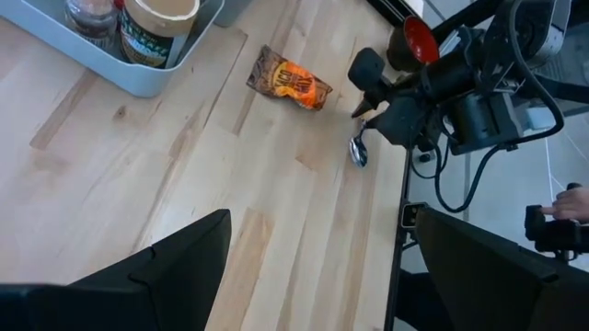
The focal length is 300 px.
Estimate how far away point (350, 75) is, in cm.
42.2
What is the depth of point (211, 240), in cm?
8.7
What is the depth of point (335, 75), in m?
0.52
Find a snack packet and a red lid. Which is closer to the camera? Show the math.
Snack packet: at (279, 78), depth ≈ 43.9 cm
Red lid: at (420, 38), depth ≈ 61.6 cm
Comparison: 43.9 < 61.6
Closer to the camera: snack packet
